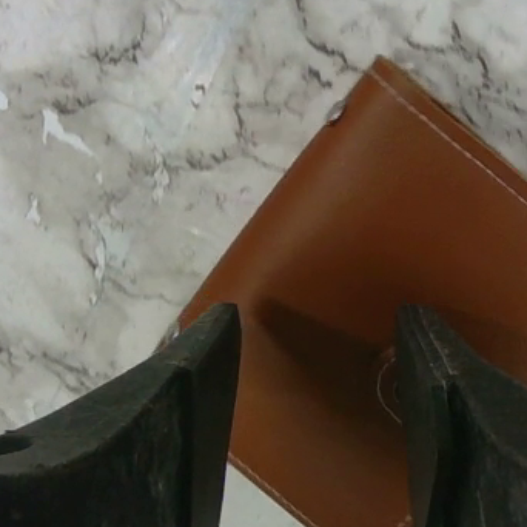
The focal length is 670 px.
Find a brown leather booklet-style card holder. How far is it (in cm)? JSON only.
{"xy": [401, 221], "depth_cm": 14.9}
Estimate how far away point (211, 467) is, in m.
0.115
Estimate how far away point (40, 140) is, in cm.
18.3
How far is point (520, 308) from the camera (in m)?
0.150
